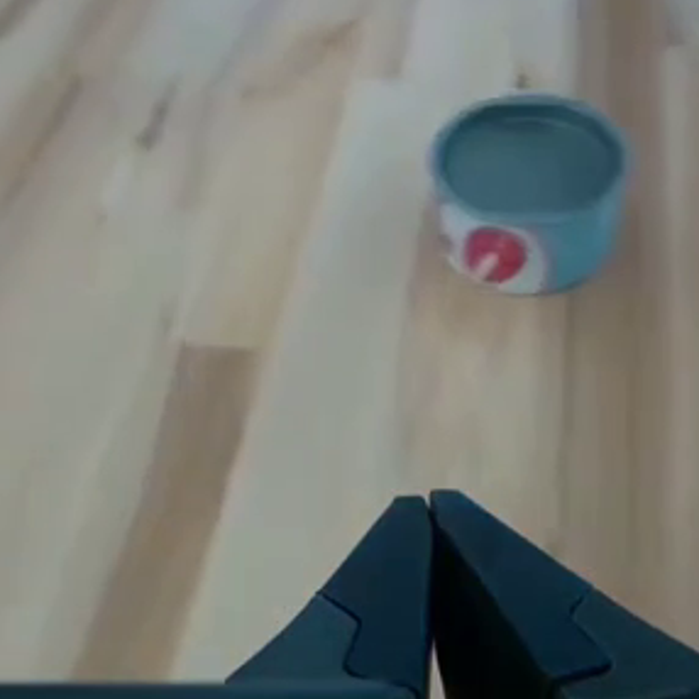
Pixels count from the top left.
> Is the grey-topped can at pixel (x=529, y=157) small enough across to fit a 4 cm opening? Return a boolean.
False
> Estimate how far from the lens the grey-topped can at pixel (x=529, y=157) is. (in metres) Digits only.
0.269
